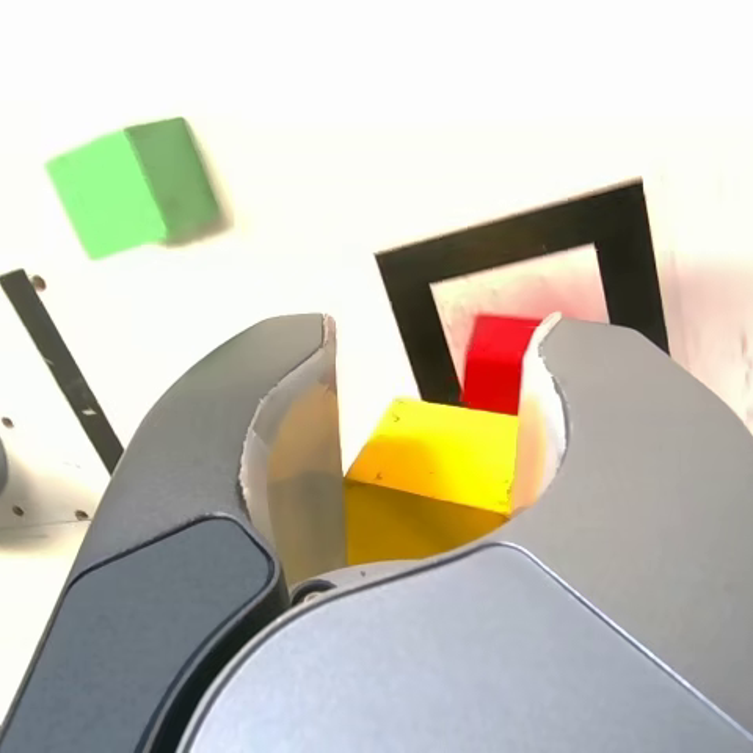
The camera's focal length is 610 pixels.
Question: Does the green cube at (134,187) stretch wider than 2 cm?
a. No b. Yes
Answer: b

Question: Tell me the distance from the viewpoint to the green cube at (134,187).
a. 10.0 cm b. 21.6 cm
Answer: b

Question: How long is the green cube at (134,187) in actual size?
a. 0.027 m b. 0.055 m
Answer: b

